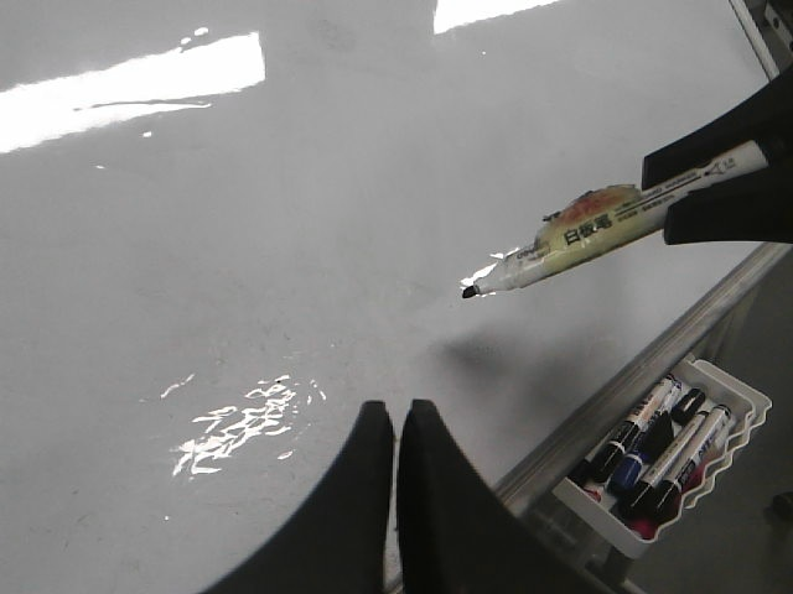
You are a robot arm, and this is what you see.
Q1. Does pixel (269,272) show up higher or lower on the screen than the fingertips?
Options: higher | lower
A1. higher

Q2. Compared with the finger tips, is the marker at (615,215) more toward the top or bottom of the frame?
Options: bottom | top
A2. top

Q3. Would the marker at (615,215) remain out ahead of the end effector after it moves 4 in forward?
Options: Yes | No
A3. Yes

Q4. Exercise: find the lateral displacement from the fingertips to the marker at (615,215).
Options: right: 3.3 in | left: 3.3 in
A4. right: 3.3 in

